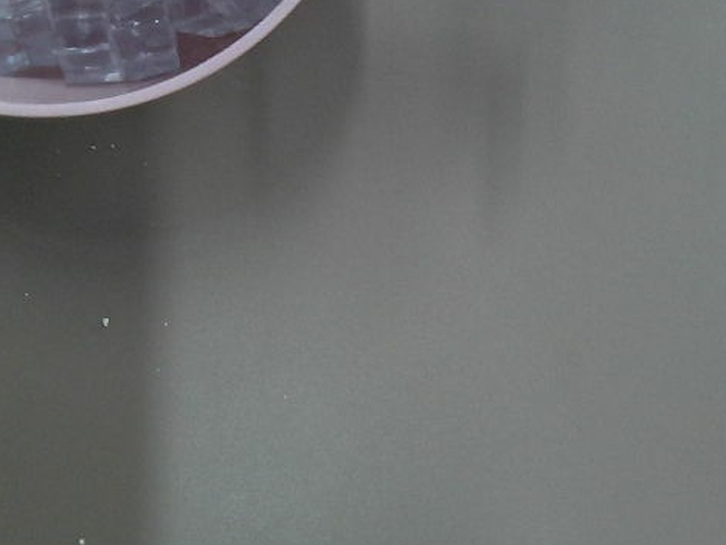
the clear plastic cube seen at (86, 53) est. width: 0.020 m
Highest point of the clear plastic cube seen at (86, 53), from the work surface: 0.051 m
